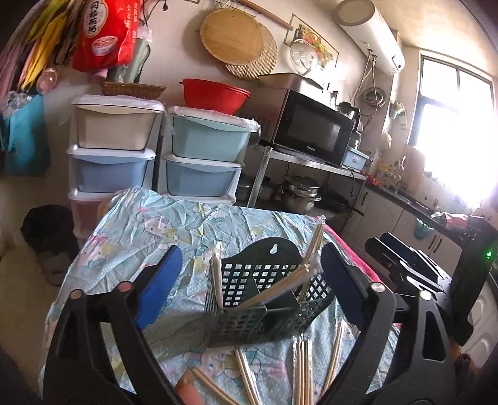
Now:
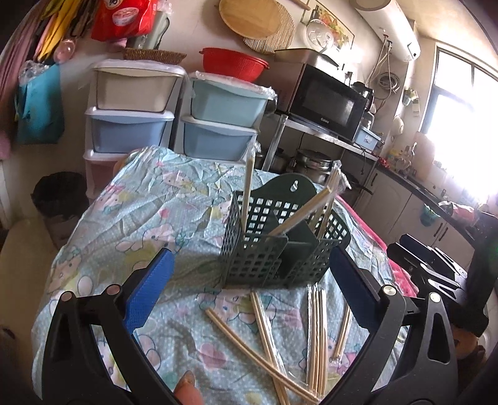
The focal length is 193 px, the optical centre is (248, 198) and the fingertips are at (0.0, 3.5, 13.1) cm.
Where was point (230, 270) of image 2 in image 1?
[213, 331]
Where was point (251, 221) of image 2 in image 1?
[230, 290]
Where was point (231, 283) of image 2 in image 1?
[216, 341]
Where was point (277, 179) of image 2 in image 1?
[255, 244]
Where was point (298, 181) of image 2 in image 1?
[277, 244]
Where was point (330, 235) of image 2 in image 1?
[312, 293]
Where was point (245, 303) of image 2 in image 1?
[230, 360]
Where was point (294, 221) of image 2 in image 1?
[272, 294]
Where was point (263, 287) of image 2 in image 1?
[248, 342]
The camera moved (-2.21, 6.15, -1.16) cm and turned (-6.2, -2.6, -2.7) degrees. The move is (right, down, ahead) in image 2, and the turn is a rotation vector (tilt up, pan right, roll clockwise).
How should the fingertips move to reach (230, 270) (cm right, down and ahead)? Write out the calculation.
Match in image 1: (213, 331)
Lens distortion: too large to triangulate
Depth ≈ 24.3 cm
Right of the camera ≈ -2.5 cm
Down from the camera ≈ 9.6 cm
From the fingertips = (right, down, depth) − fingertips = (-2.5, 9.6, 24.3) − (0.0, 3.5, 13.1) = (-2.5, 6.1, 11.2) cm
Between the fingers? no
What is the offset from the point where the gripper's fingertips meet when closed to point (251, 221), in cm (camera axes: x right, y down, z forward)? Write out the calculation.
Match in image 1: (230, 290)
Lens distortion: too large to triangulate
Depth ≈ 29.1 cm
Right of the camera = (x − centre x) × depth / focal length = (251 − 248) × 29.1 / 193 = 0.5 cm
Down from the camera = (y − centre y) × depth / focal length = (221 − 198) × 29.1 / 193 = 3.5 cm
From the fingertips = (right, down, depth) − fingertips = (0.5, 3.5, 29.1) − (0.0, 3.5, 13.1) = (0.5, 0.0, 16.0) cm
Between the fingers? no
